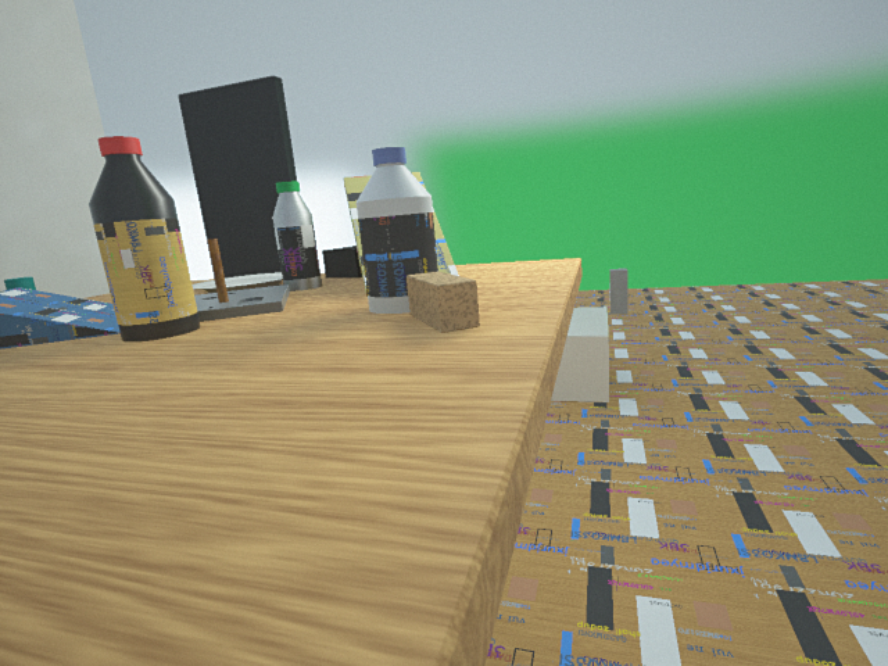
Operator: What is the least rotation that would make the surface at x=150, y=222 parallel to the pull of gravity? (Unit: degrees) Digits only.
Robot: 0
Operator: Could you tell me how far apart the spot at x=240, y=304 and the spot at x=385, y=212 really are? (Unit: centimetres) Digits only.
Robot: 21.4
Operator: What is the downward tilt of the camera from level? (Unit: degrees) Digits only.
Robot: 13
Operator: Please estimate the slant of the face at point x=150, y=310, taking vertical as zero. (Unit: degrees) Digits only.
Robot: 0
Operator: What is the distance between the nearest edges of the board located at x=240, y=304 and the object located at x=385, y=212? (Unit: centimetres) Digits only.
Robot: 9.8
